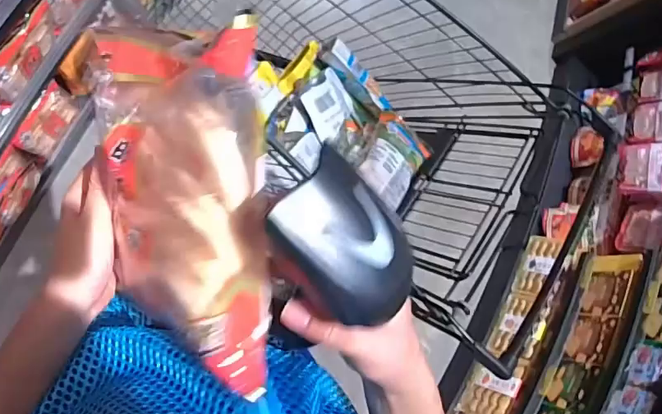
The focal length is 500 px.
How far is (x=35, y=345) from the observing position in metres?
0.313

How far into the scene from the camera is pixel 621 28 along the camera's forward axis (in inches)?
63.26

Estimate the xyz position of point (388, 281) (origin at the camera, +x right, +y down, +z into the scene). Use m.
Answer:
(0.031, 0.038, 0.262)

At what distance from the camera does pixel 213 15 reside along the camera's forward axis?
1.032m

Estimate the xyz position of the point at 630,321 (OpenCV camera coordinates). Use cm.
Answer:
(83.1, 29.6, 115.3)

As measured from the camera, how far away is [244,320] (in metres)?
0.290

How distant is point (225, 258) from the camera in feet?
0.904

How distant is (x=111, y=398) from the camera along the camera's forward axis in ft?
1.035

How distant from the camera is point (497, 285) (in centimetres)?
166.9

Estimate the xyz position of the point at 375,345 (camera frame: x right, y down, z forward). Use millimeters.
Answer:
(30, 83, 299)

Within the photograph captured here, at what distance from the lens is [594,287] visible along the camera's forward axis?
4.351 feet

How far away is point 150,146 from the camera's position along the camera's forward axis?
28.8 centimetres
